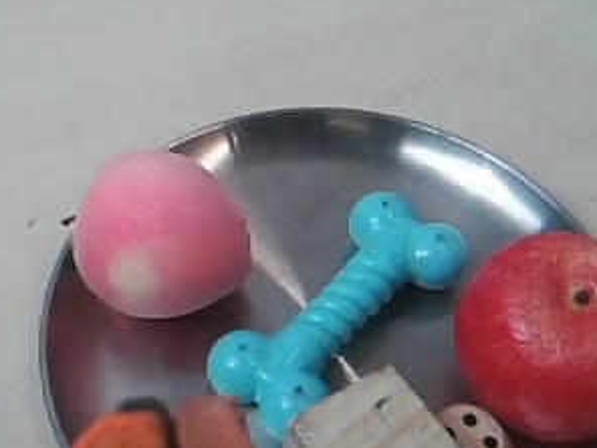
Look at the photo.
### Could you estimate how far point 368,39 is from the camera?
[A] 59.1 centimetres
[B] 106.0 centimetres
[A] 59.1 centimetres

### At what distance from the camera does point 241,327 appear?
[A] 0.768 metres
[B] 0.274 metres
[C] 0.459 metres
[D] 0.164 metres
[C] 0.459 metres

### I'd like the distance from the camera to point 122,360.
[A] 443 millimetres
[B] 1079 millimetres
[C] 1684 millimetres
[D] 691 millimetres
[A] 443 millimetres

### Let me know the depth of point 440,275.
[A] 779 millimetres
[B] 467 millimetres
[B] 467 millimetres

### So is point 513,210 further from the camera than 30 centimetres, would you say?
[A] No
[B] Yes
[B] Yes

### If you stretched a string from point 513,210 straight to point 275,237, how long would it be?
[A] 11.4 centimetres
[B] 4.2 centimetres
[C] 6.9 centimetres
[A] 11.4 centimetres

